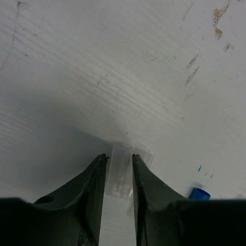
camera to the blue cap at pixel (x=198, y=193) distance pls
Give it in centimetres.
about 17.8 centimetres
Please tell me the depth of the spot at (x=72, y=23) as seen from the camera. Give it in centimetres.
about 12.6 centimetres
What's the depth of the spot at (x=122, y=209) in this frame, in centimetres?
about 16.6 centimetres
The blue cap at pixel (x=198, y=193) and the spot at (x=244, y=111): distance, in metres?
about 0.087 metres
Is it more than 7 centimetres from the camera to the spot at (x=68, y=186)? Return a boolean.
true
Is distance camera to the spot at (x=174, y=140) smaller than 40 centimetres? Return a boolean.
true
